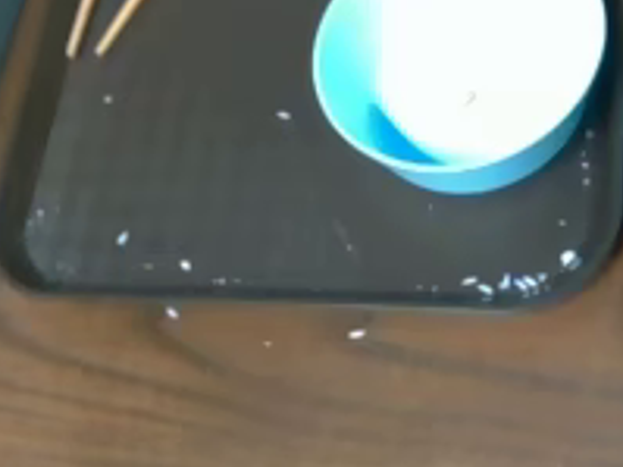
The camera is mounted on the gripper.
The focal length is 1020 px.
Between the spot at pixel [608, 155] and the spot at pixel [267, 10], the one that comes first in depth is the spot at pixel [608, 155].
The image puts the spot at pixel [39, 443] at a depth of 0.453 m.
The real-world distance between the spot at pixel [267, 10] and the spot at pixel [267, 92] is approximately 0.048 m.
